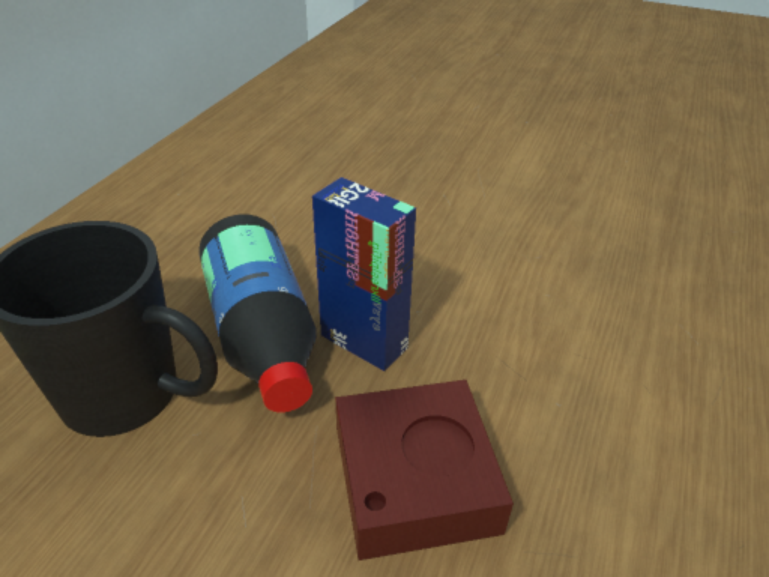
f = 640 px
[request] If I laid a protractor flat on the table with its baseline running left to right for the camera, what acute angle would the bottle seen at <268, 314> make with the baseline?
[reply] 70°
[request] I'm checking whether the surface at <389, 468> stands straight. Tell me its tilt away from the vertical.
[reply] 90°
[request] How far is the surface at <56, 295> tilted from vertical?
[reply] 5°
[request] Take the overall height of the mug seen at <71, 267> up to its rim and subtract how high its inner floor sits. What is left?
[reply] 10.2 cm
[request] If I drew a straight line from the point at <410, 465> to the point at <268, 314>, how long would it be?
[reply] 12.7 cm
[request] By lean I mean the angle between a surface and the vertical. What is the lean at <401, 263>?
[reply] 0°
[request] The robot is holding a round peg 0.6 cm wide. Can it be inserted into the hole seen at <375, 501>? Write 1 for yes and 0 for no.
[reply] 1
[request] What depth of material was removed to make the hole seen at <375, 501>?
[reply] 0.7 cm
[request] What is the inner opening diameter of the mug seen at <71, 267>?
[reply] 8.3 cm
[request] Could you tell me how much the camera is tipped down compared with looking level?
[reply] 41°
